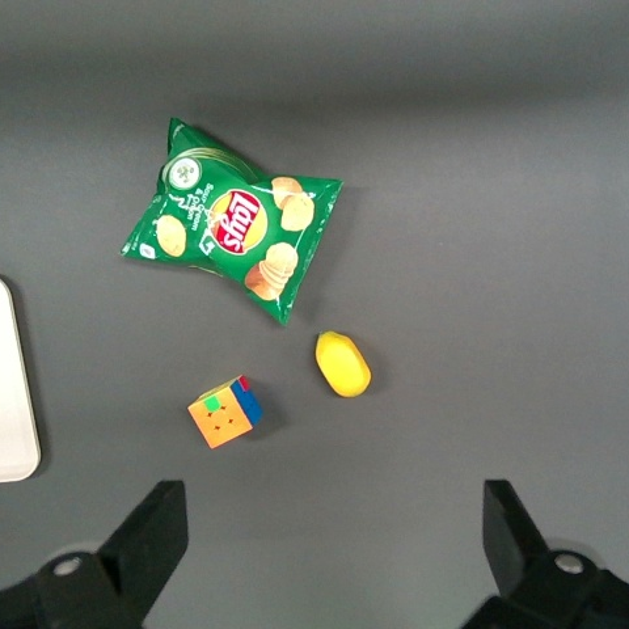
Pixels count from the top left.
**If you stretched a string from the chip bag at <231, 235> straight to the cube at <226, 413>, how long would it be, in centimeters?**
approximately 19.1 cm

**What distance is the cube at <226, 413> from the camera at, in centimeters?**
approximately 56.1 cm

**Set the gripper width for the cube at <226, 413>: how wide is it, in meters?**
approximately 0.069 m

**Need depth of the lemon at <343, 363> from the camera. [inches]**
approximately 22.1 in

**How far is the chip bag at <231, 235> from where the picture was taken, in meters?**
approximately 0.527 m

